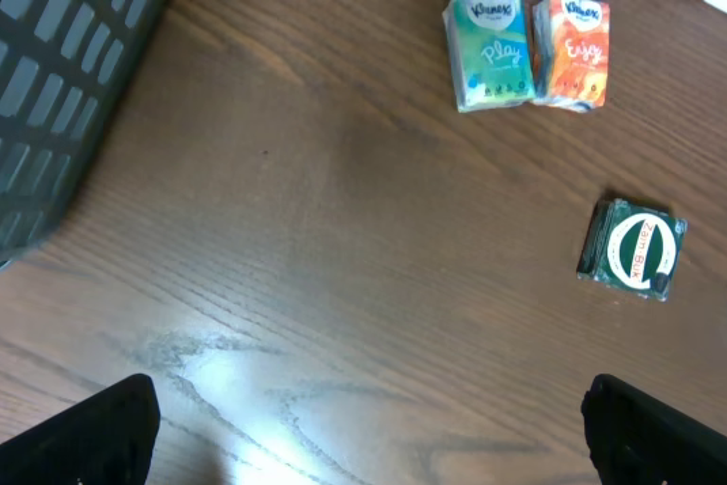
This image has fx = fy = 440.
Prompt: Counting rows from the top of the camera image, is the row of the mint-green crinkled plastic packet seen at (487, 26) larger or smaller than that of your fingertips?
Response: smaller

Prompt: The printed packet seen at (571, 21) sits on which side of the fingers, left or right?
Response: right

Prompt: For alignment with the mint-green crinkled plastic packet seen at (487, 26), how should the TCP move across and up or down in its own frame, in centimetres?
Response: right: 8.2 / up: 7.5

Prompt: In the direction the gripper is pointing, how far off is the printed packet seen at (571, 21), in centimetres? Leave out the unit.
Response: 26.9

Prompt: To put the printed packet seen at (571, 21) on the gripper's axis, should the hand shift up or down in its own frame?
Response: up

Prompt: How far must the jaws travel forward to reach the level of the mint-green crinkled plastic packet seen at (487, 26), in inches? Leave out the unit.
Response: 10.4

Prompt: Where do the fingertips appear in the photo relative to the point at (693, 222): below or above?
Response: below

